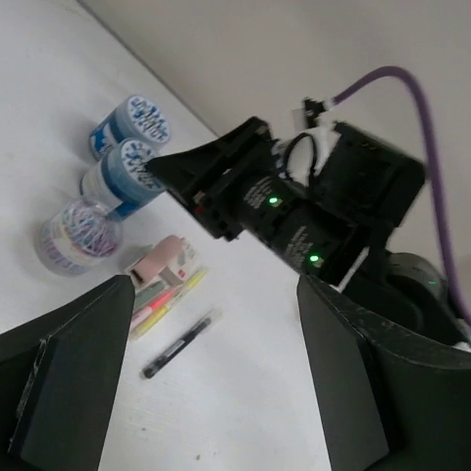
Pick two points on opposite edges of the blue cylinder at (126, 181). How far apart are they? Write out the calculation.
Physical span ≈ 6.5 cm
Edge pixels: (104, 157), (146, 203)
Span in pixels = sqrt((146 - 104)^2 + (203 - 157)^2) = 62 px
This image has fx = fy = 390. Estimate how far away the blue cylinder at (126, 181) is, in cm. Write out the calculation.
Distance = focal length * physical span / span in pixels = 390 * 6.5 / 62 = 40.9 cm
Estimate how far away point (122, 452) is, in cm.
32.0
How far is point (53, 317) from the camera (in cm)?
9.9
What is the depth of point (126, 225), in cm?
42.6
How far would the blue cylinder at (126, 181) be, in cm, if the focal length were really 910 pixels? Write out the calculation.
Distance = focal length * physical span / span in pixels = 910 * 6.5 / 62 = 95.4 cm
